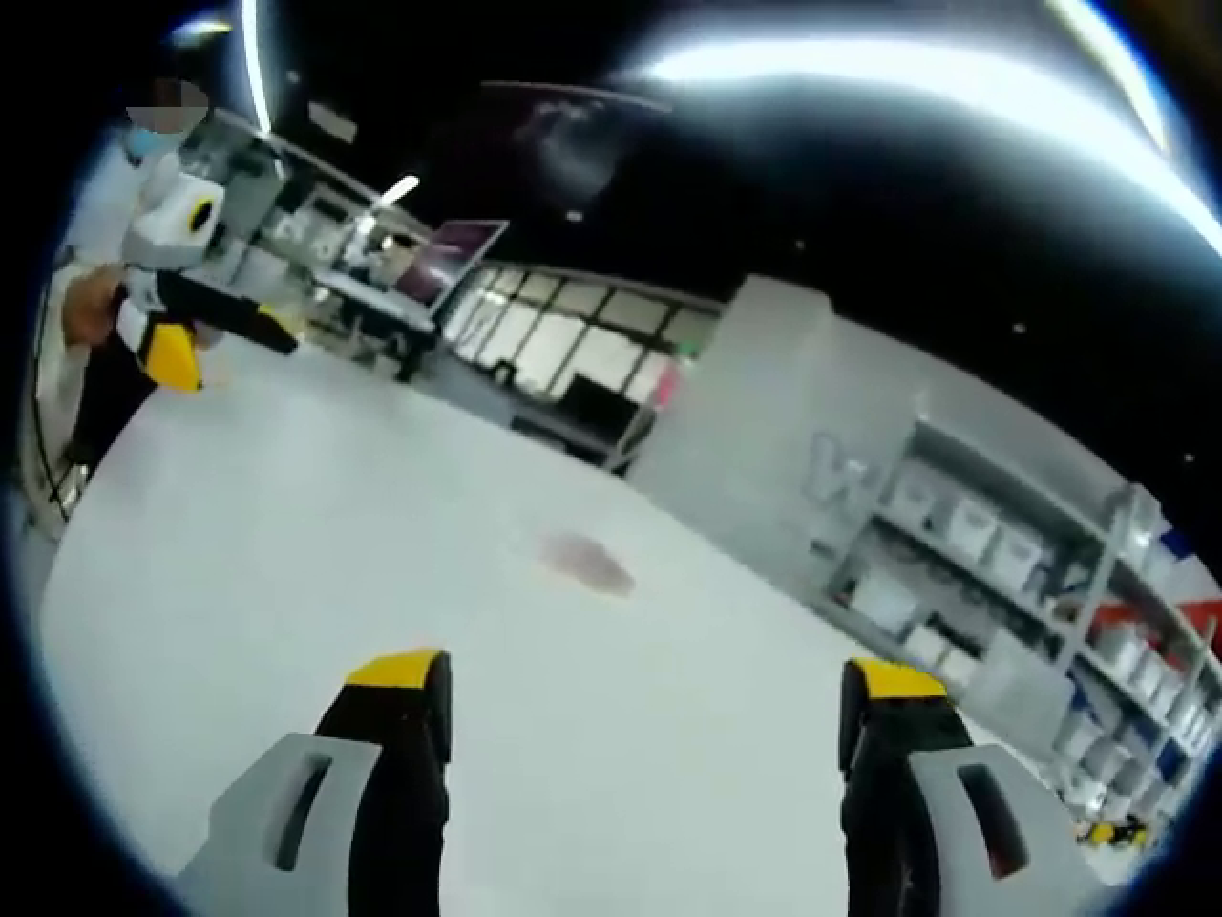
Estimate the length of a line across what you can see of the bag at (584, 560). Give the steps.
True size ≈ 10.8 cm
Edges: (546, 541), (633, 585)
Size in pixels = √((633 − 546)² + (585 − 541)²) = 97 px
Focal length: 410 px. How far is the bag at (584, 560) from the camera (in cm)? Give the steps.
Depth = focal length × true size / size in pixels = 410 × 10.8 / 97 = 45.6 cm
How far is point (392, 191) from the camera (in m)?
3.633
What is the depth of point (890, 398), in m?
2.422
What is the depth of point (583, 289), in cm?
466.3
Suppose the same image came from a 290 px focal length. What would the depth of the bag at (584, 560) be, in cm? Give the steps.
Depth = focal length × true size / size in pixels = 290 × 10.8 / 97 = 32.3 cm
